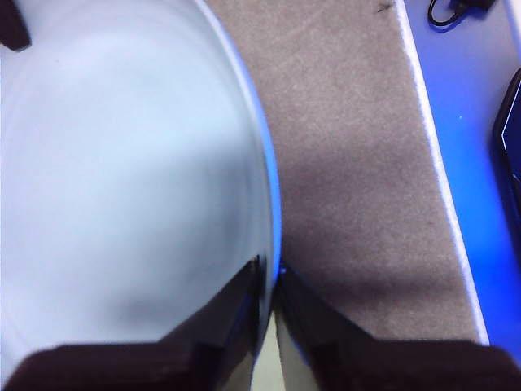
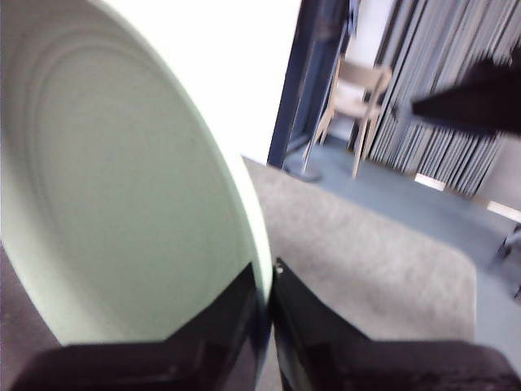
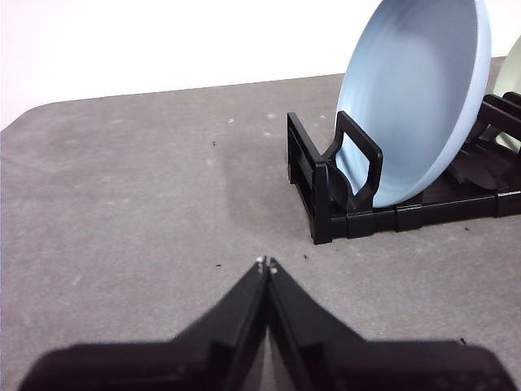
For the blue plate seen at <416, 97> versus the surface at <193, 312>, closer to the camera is the surface at <193, 312>.
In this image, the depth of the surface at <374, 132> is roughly 38 cm.
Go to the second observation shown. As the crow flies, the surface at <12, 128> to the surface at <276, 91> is 137 cm.
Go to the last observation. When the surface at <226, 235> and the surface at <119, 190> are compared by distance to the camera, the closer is the surface at <226, 235>.
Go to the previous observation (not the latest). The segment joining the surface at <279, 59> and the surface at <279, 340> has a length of 142 cm.
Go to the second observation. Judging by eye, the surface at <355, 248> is 71 cm from the camera.
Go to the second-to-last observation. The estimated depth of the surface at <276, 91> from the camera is 148 cm.
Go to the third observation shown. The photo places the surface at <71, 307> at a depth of 27 cm.
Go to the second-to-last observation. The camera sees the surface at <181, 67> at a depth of 10 cm.
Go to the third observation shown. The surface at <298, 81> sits 72 cm from the camera.
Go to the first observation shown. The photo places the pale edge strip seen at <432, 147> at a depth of 20 cm.
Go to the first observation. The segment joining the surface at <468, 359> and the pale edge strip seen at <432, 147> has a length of 17 cm.
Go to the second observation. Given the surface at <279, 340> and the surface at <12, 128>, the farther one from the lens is the surface at <12, 128>.
